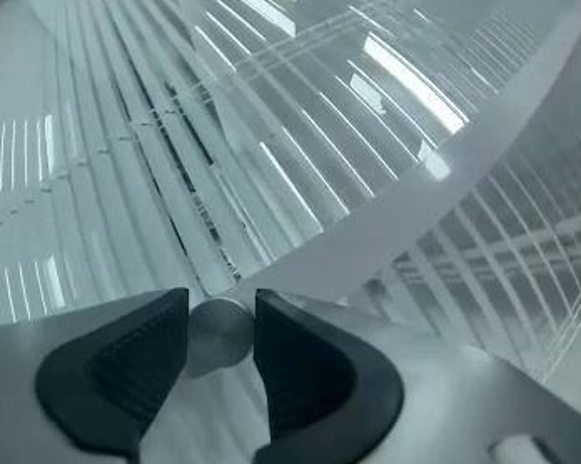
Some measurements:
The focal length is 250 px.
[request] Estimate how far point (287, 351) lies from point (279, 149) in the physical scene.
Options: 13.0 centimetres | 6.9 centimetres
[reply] 13.0 centimetres
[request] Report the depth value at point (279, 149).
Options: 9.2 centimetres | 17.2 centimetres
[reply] 17.2 centimetres
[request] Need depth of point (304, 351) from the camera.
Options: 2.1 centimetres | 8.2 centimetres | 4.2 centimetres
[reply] 8.2 centimetres
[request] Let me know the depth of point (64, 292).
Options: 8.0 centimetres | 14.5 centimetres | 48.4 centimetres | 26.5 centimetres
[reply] 14.5 centimetres
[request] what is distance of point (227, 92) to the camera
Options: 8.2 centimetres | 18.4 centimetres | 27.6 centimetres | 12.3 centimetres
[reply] 18.4 centimetres
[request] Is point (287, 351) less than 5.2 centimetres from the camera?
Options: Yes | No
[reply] No
